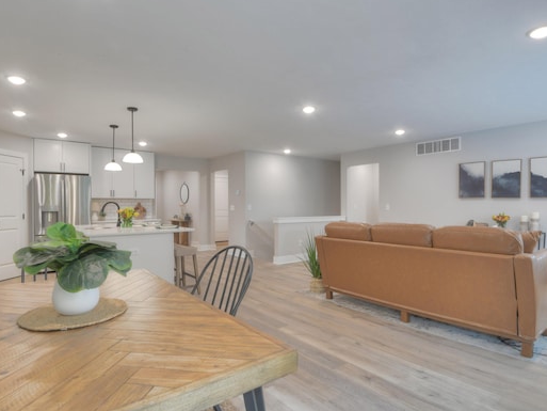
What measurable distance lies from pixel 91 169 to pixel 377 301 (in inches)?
223

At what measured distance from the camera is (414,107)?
3.99 meters

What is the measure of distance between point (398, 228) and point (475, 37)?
165 centimetres

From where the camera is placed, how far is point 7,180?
4989 millimetres

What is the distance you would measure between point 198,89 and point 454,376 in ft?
10.8

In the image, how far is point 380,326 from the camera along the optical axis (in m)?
3.02

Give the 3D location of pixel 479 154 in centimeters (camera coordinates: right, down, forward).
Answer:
(336, -83, 530)

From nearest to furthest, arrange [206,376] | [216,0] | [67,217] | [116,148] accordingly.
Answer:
[206,376]
[216,0]
[67,217]
[116,148]

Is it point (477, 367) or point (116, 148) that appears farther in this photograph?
point (116, 148)

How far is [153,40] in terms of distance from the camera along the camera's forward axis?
234cm

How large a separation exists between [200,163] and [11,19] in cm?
596

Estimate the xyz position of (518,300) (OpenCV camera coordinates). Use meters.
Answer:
(1.84, 0.72, 2.42)

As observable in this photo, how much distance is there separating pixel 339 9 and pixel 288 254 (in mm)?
4878

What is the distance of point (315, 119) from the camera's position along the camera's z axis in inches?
176

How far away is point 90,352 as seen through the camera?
2.94ft

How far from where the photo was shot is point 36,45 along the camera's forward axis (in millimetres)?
2367

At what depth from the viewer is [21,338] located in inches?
39.0

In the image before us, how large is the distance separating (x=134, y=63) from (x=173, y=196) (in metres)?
6.81

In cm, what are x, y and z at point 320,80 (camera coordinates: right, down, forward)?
(45, -120, 312)

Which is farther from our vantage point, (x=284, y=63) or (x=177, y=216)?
(x=177, y=216)

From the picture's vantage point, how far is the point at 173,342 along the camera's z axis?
3.18ft

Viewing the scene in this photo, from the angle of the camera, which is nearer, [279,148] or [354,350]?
[354,350]

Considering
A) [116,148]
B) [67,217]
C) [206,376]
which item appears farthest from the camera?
[116,148]
